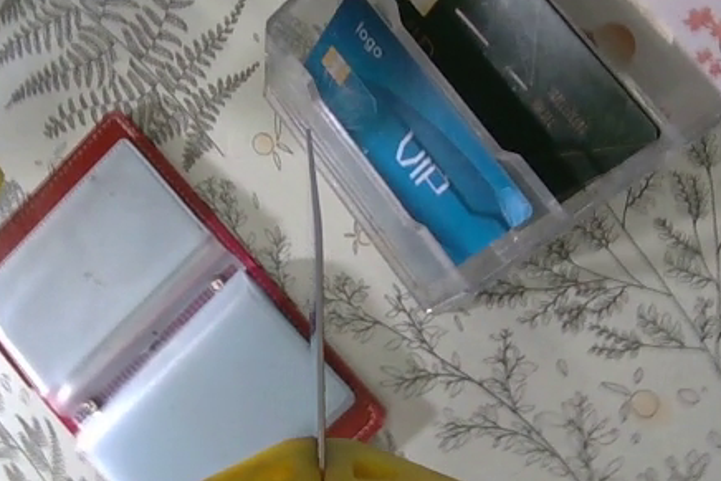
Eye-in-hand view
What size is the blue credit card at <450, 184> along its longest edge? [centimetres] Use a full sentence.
Based on the photo, the length of the blue credit card at <450, 184> is estimated at 8.4 centimetres.
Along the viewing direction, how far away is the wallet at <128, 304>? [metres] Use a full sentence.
In camera coordinates, the wallet at <128, 304> has a depth of 0.246 metres.
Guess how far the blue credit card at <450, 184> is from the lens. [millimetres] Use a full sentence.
Along the camera's viewing axis, the blue credit card at <450, 184> is 195 millimetres out.
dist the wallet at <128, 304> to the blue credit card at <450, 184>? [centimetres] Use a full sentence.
The distance separating the wallet at <128, 304> and the blue credit card at <450, 184> is roughly 13.0 centimetres.
